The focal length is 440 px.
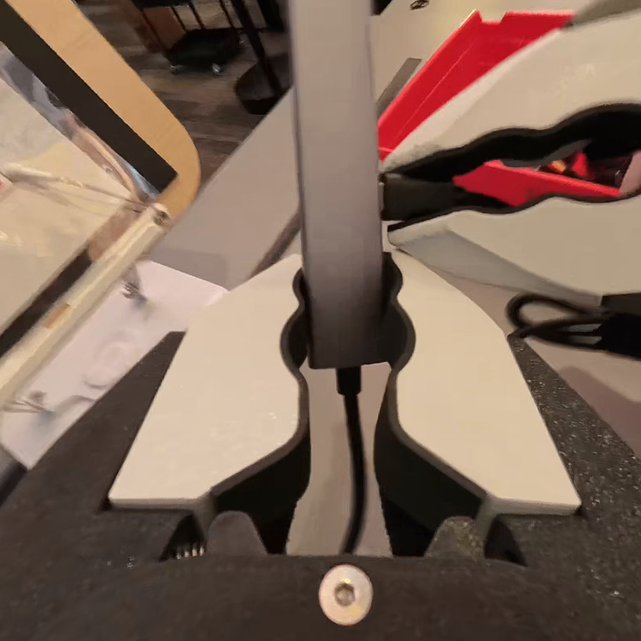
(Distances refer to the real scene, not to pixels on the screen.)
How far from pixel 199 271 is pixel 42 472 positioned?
443 millimetres

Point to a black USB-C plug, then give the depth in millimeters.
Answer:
(417,195), 115 millimeters

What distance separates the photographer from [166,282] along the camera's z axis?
0.50 m

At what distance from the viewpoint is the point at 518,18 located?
40.0 centimetres

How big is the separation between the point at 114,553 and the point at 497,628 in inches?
1.85

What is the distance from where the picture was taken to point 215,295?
0.46 metres

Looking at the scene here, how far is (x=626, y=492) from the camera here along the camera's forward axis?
0.208ft

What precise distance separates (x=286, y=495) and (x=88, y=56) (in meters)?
0.35

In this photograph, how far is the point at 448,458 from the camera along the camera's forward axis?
0.227 ft

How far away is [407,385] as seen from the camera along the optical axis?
0.269ft

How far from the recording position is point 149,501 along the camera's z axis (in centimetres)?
6.7

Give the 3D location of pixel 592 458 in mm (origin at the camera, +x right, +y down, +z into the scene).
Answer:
(43, 21, 68)

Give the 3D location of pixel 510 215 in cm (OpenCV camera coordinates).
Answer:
(4.7, -2.6, 10.2)

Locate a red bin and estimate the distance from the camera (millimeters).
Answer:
(468, 48), 432 millimeters

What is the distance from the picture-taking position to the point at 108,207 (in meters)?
0.32

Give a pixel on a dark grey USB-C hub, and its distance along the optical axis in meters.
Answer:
[332, 132], 0.107 meters
